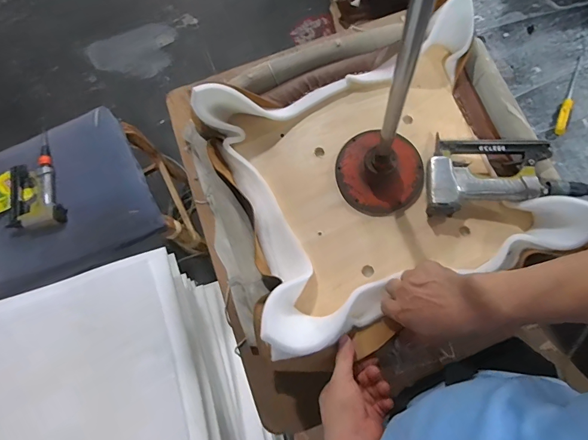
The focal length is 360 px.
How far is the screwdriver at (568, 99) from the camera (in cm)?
104.9
